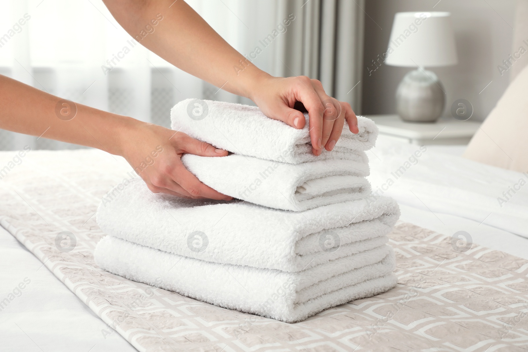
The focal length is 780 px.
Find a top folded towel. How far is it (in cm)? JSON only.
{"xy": [261, 132], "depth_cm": 96.1}
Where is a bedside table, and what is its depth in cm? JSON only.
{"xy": [426, 130], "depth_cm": 258.1}
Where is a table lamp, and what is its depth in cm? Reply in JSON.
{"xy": [421, 54], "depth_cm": 268.5}
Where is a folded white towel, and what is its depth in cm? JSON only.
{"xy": [253, 280], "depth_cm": 92.4}
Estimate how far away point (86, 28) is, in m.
2.870
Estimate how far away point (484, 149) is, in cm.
183.7
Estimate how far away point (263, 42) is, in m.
3.273
